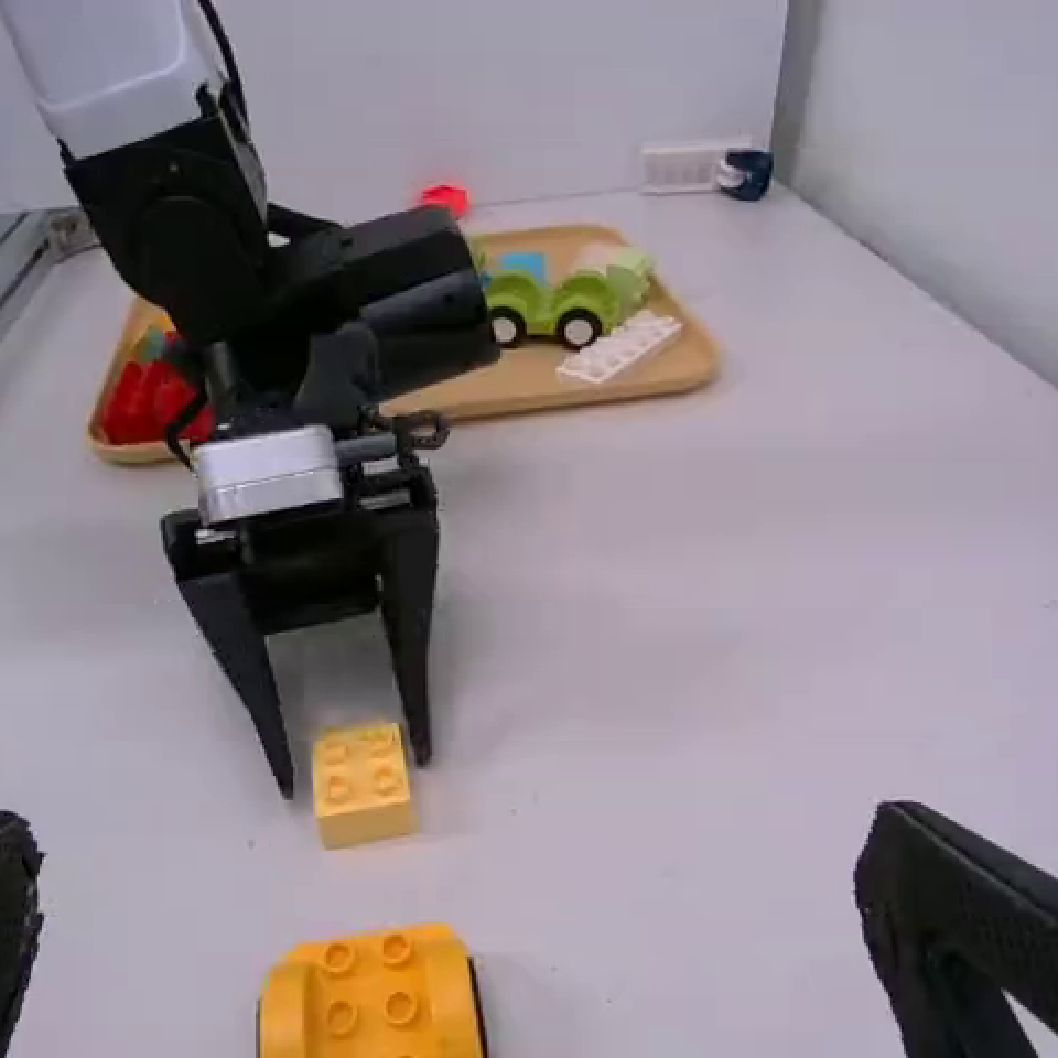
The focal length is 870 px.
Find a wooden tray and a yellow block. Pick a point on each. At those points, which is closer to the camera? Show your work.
Wooden tray: at (521, 384), depth ≈ 52.3 cm
Yellow block: at (360, 761), depth ≈ 29.4 cm
Depths: 29.4 < 52.3
Closer to the camera: yellow block
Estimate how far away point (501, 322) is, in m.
0.555
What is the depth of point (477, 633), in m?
0.367
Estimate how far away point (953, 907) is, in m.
0.078
